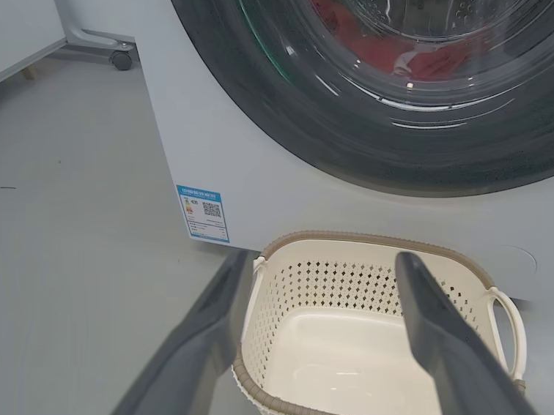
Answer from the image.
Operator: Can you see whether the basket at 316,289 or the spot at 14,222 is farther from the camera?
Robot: the spot at 14,222
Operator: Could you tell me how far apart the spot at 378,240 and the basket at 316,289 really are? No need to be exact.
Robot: around 0.11 m
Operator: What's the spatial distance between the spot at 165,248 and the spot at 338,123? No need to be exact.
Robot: around 0.34 m
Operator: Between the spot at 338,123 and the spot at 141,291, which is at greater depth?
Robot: the spot at 141,291
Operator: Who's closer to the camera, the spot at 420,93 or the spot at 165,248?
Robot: the spot at 420,93
